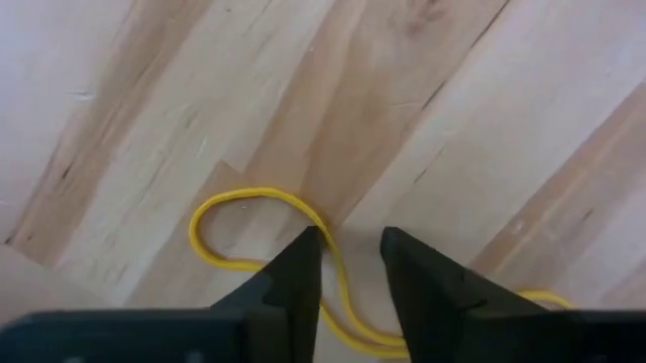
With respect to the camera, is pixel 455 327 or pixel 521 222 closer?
pixel 455 327

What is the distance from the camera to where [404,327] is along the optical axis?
89 mm

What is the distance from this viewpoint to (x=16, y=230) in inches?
3.99

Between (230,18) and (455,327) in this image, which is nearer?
(455,327)

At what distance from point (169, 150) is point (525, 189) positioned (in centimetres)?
10.1

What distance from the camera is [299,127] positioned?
0.089 metres

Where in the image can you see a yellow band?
(252, 227)

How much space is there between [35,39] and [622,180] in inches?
6.39

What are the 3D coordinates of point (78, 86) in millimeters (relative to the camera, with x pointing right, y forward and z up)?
(-67, 88, 27)

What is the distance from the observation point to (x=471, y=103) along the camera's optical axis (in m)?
0.085

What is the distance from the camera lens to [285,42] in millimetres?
83

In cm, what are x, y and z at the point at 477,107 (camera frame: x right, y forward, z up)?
(4.0, 8.5, 2.0)

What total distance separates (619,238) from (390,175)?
7.0 centimetres

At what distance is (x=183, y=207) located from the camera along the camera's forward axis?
9.7 cm

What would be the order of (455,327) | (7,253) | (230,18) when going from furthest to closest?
(7,253), (230,18), (455,327)

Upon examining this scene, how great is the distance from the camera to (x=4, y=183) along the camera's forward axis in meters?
0.097

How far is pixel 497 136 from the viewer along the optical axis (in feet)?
0.287

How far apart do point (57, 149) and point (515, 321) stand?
4.65 inches
